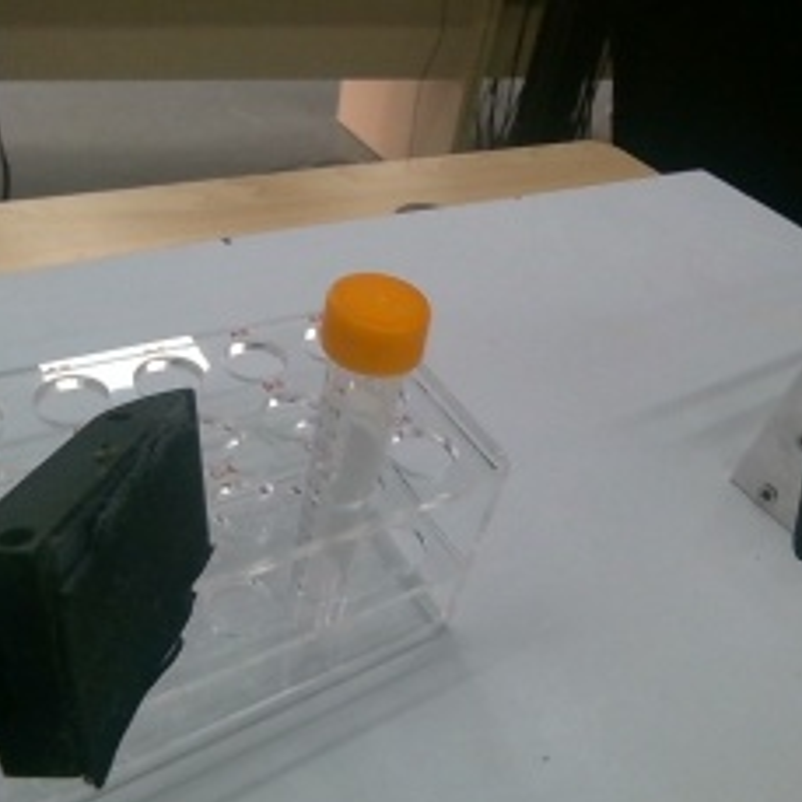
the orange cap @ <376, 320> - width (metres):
0.02
